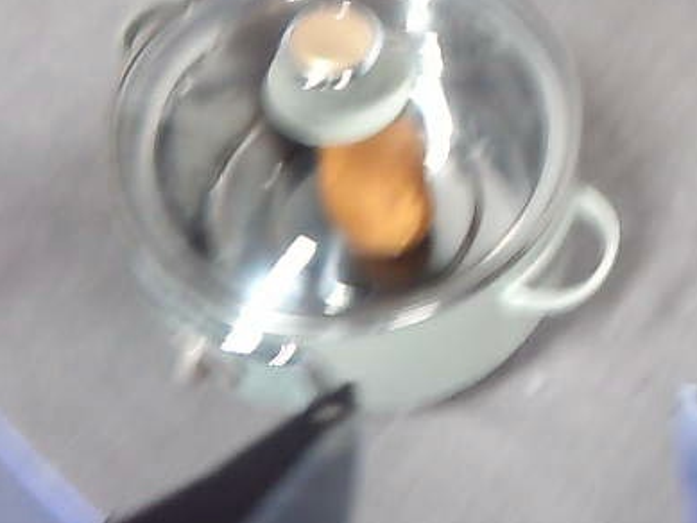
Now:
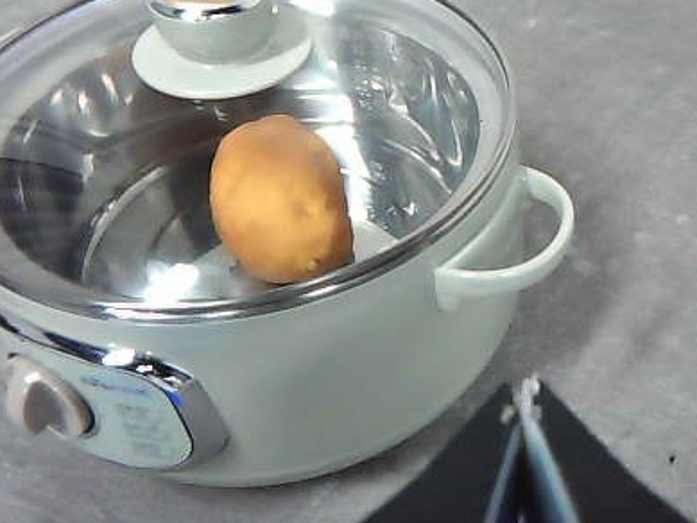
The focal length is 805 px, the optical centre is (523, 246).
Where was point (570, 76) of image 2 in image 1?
[636, 6]
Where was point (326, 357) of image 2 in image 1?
[417, 352]
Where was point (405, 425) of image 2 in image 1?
[470, 376]
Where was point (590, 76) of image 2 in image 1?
[655, 7]
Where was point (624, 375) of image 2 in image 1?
[648, 330]
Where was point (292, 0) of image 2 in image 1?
out of view
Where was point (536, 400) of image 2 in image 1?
on the gripper
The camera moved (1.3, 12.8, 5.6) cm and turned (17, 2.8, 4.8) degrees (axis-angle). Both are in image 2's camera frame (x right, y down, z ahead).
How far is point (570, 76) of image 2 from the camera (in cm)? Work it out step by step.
Same point in image 1: (636, 6)
Lens distortion: small
Without the rotation = (636, 6) rotated by (-17, -2.8, -4.8) degrees = (582, 245)
Shift in y = 245 - 76 = 169 px
Pixels from centre = 245 - 246 = -1 px
Depth = (focal length · move down - pixels from centre · move ahead) / shift = (805 · 12.8 - (-1) · 5.6) / 169 = (10304 - (-5.6)) / 169 = 10309.6 / 169 = 61.0 cm
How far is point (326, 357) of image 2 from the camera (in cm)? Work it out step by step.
Same point in image 1: (417, 352)
Lens distortion: small
Without the rotation = (417, 352) rotated by (-17, -2.8, -4.8) degrees = (386, 626)
Shift in y = 626 - 357 = 269 px
Pixels from centre = 626 - 246 = 380 px
Depth = (focal length · move down - pixels from centre · move ahead) / shift = (805 · 12.8 - 380 · 5.6) / 269 = (10304 - 2128) / 269 = 8176 / 269 = 30.4 cm
